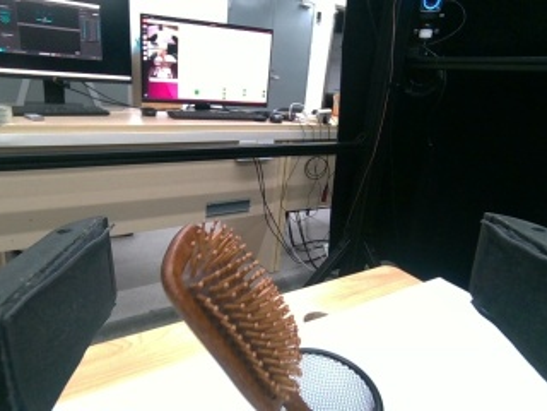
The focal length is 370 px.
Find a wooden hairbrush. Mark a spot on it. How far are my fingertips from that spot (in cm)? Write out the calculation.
Where the fingertips would meet: at (285, 230), depth: about 11.4 cm
Wooden hairbrush: at (226, 298), depth: about 20.9 cm
Forward = object depth - fingertip depth = 20.9 - 11.4 = 9.5 cm
Right of the fingertips: about -2.5 cm
Down from the fingertips: about 4.5 cm
Total distance = sqrt(forward^2 + right^2 + down^2) = sqrt(9.5^2 + (-2.5)^2 + 4.5^2) = 10.8 cm
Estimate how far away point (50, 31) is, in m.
1.414
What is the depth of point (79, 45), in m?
1.474
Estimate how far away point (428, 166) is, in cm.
148.4
